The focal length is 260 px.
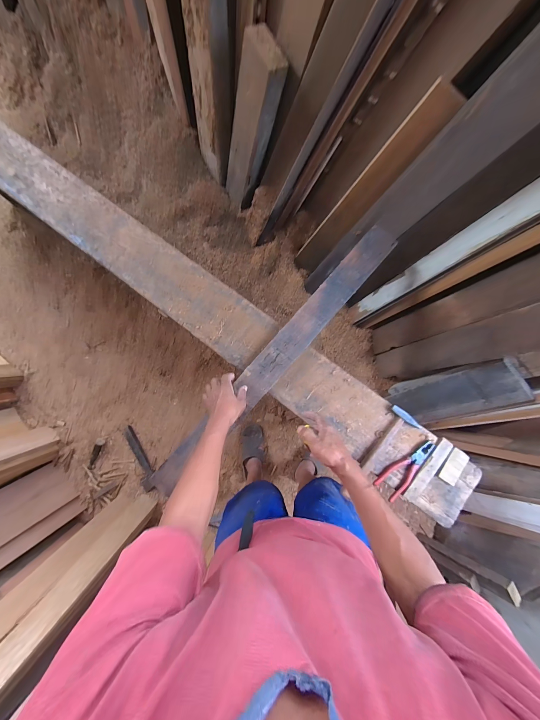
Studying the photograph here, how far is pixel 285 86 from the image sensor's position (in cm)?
75.7

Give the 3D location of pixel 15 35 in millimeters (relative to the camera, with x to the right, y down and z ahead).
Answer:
(-1485, -1889, 1535)

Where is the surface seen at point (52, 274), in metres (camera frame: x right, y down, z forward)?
(-1.288, -0.509, 1.564)

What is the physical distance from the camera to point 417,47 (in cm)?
56.7

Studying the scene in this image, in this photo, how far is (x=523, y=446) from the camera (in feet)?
2.916

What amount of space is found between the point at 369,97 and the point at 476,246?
1.548ft

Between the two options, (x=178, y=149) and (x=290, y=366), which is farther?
(x=178, y=149)

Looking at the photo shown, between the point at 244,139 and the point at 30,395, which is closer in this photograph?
the point at 244,139

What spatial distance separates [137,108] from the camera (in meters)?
1.152

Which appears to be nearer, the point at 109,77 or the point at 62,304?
the point at 109,77

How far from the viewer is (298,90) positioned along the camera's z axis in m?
0.742

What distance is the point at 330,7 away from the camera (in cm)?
59.0

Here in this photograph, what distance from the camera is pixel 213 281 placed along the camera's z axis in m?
0.810

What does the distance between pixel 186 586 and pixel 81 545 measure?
3.403ft

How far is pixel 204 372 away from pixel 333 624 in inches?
48.87

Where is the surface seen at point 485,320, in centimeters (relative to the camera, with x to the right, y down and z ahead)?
(61.7, -11.2, 75.6)

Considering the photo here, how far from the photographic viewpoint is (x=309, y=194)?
983 mm

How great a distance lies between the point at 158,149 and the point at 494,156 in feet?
4.048

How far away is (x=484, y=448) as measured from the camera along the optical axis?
3.199 ft

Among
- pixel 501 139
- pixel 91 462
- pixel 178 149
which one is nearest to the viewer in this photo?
pixel 501 139

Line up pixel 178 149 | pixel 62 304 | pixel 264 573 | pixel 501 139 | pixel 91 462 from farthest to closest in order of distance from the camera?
pixel 62 304 → pixel 91 462 → pixel 178 149 → pixel 501 139 → pixel 264 573

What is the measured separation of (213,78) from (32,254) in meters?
1.451

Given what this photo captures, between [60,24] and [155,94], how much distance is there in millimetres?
625
